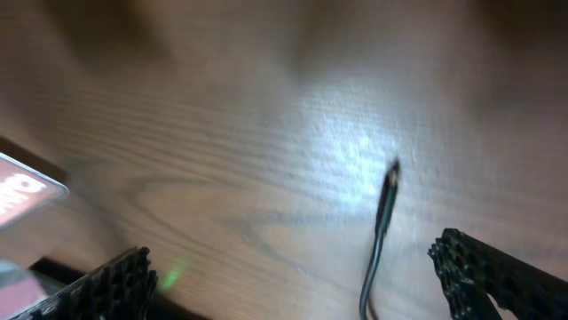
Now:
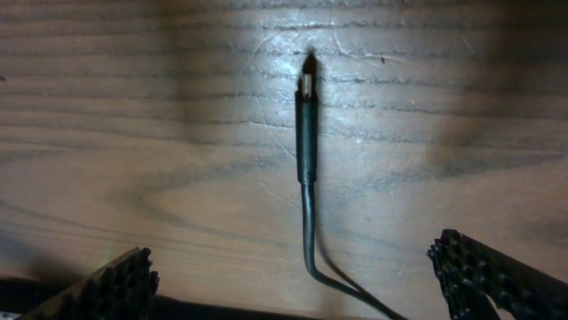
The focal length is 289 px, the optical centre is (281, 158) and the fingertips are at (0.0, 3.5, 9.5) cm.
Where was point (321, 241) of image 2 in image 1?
[371, 289]
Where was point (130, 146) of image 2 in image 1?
[263, 189]
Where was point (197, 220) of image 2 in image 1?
[283, 252]
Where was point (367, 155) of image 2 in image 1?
[418, 228]
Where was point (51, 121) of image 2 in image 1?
[221, 164]
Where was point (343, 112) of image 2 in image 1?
[409, 199]
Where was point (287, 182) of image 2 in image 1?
[360, 237]
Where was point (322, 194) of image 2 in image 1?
[384, 249]
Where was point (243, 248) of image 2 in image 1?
[307, 284]
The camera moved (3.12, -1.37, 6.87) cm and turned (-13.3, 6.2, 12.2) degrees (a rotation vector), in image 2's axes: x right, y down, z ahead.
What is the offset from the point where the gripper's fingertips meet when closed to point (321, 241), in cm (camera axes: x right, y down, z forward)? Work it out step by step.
Match in image 1: (371, 289)
Lens distortion: small
With the camera's turn undone = (371, 289) rotated by (13.3, -6.2, -12.2) degrees = (349, 196)
Disparity in y = 196 - 241 = -45 px
Pixels from centre = 196 - 158 = 38 px
Depth = (focal length * move down - pixels from centre * move ahead) / disparity = (289 * (-1.37) - 38 * 6.87) / (-45) = (-395.93 - 261.06) / (-45) = -656.99 / (-45) = 14.6 cm
Right of the camera = (x - centre x) * depth / focal length = (321 - 281) * 14.6 / 289 = 2.0 cm
Down from the camera = (y - centre y) * depth / focal length = (241 - 158) * 14.6 / 289 = 4.2 cm
Offset = (right, down, depth) - fingertips = (2.0, 4.2, 14.6) - (0.0, 3.5, 9.5) = (2.0, 0.7, 5.1) cm
Would closing now pinch that exact spot? no
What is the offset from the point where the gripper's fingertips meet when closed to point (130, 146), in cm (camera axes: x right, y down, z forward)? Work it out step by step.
Match in image 1: (263, 189)
Lens distortion: small
With the camera's turn undone = (263, 189) rotated by (13.3, -6.2, -12.2) degrees = (231, 129)
Disparity in x = 231 - 130 = 101 px
Pixels from centre = 231 - 281 = -50 px
Depth = (focal length * move right - pixels from centre * move ahead) / disparity = (289 * 3.12 - (-50) * 6.87) / 101 = (901.68 - (-343.5)) / 101 = 1245.18 / 101 = 12.3 cm
Right of the camera = (x - centre x) * depth / focal length = (130 - 281) * 12.3 / 289 = -6.4 cm
Down from the camera = (y - centre y) * depth / focal length = (146 - 158) * 12.3 / 289 = -0.5 cm
Offset = (right, down, depth) - fingertips = (-6.4, -0.5, 12.3) - (0.0, 3.5, 9.5) = (-6.4, -4.0, 2.8) cm
Would closing now pinch that exact spot? no
